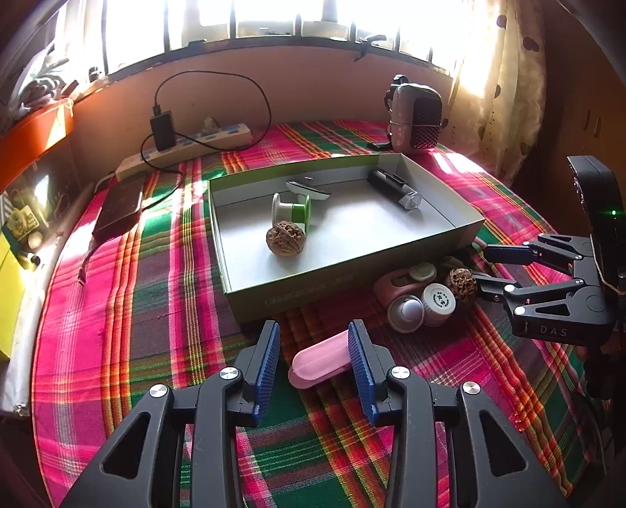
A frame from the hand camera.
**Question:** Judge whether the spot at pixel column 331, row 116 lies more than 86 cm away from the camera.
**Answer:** No.

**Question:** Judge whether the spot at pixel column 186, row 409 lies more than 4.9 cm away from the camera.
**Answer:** Yes.

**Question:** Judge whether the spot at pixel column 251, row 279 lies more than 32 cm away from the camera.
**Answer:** No.

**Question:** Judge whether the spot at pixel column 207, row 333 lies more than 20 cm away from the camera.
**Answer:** No.

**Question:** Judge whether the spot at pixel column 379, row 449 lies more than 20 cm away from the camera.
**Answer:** No.

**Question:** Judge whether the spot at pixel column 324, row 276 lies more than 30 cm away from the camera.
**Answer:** No.

